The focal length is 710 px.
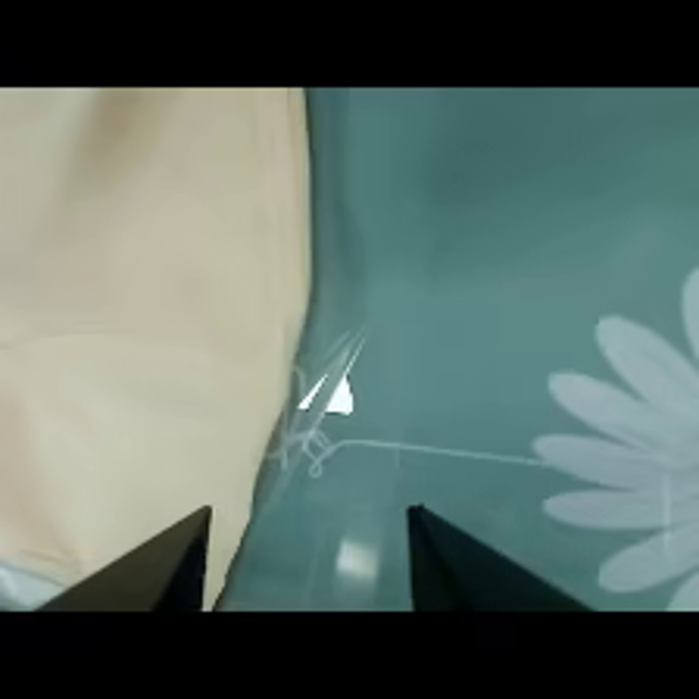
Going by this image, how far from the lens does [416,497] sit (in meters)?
0.247

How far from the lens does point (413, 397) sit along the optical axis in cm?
22.2

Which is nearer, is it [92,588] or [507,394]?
[92,588]

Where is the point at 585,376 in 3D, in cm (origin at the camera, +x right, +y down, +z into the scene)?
(7.5, -0.3, 19.1)

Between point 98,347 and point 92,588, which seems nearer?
point 92,588

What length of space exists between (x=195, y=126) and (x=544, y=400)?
0.125 meters

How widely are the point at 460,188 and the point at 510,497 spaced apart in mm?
102

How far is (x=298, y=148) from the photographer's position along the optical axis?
0.626 feet

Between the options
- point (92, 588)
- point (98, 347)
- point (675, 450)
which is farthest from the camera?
point (98, 347)

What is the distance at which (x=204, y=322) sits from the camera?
23.9cm

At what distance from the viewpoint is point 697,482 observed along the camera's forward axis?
193mm

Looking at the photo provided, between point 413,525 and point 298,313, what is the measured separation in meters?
0.075

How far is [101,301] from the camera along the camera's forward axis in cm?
25.8

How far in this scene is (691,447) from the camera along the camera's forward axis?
0.188m

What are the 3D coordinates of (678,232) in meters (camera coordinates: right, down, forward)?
(0.084, -0.035, 0.160)

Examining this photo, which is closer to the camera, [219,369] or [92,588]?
[92,588]

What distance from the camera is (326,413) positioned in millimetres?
242

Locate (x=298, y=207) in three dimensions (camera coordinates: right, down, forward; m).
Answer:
(-0.002, -0.051, 0.201)

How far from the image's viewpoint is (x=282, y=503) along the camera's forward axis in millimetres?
281

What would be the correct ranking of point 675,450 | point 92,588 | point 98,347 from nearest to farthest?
point 92,588
point 675,450
point 98,347

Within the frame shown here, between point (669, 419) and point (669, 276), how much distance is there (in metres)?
0.041

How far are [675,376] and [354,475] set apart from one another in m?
0.111

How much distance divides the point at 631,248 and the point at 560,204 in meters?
0.019
